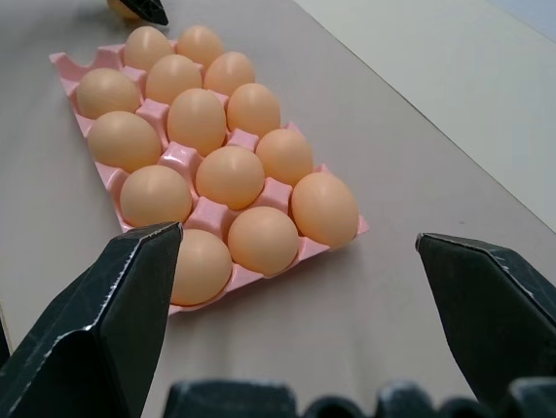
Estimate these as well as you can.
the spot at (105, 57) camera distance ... 303 millimetres
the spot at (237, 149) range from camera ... 237 millimetres
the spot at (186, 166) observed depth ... 238 millimetres
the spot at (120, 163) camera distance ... 227 millimetres
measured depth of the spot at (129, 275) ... 65 millimetres
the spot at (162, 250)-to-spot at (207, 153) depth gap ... 172 millimetres
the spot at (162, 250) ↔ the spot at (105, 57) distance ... 278 millimetres
